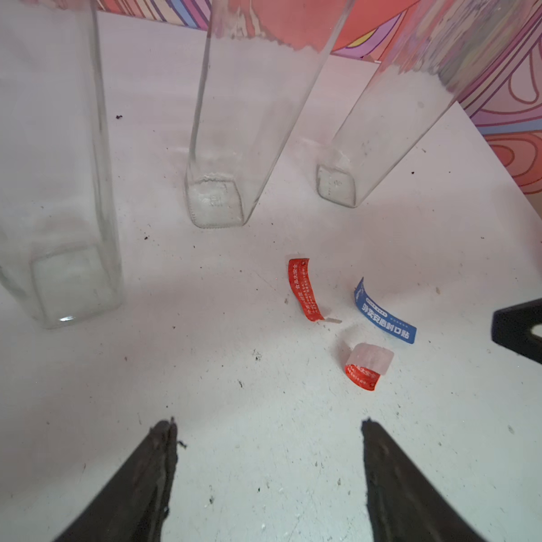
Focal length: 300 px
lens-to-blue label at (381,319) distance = 29.1 cm.
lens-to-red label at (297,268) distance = 27.9 cm.
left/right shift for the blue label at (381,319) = Right: 11.2 cm.
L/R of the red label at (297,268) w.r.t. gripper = Right.
